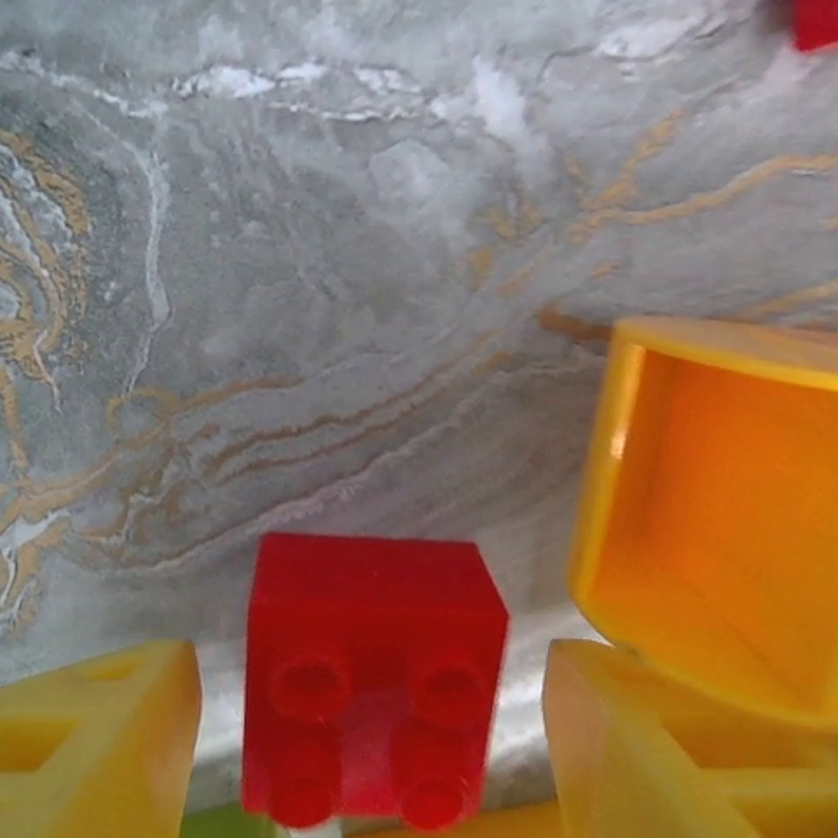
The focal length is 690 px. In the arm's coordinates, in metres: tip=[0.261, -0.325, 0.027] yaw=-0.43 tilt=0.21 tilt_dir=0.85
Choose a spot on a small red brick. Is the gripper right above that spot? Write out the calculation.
Small red brick: pixel (374, 700)
Going straight down, the gripper lands at: (370, 677)
Gap right in the image ≈ 0.000 m
Gap up in the image ≈ 0.002 m
Image right, in the arm's axes = (cos(yaw), sin(yaw)) = (cos(-0.43), sin(-0.43)) = (0.909, -0.417)
Image up, in the arm's axes = (-sin(yaw), cos(yaw)) = (0.417, 0.909)
Move = gap right × image right + gap up × image up = 0.000 × (0.909, -0.417) + 0.002 × (0.417, 0.909) = (0.001, 0.002) m
New position = tip + move = (0.261, -0.325) + (0.001, 0.002) = (0.262, -0.323) m
Distance to move = √(0.001² + 0.002²) = 0.002 m
Lined up (within 0.02 m)? 0.002 < 0.02, so yes
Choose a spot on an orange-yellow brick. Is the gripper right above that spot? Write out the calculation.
Orange-yellow brick: pixel (746, 507)
Going straight down, the gripper lands at: (370, 677)
Gap right in the image ≈ 0.033 m
Gap up in the image ≈ 0.033 m
Image right, in the arm's axes = (cos(yaw), sin(yaw)) = (cos(-0.43), sin(-0.43)) = (0.909, -0.417)
Image up, in the arm's axes = (-sin(yaw), cos(yaw)) = (0.417, 0.909)
Move = gap right × image right + gap up × image up = 0.033 × (0.909, -0.417) + 0.033 × (0.417, 0.909) = (0.044, 0.016) m
New position = tip + move = (0.261, -0.325) + (0.044, 0.016) = (0.305, -0.309) m
Distance to move = √(0.044² + 0.016²) = 0.047 m
Lined up (within 0.02 m)? 0.047 ≥ 0.02, so no
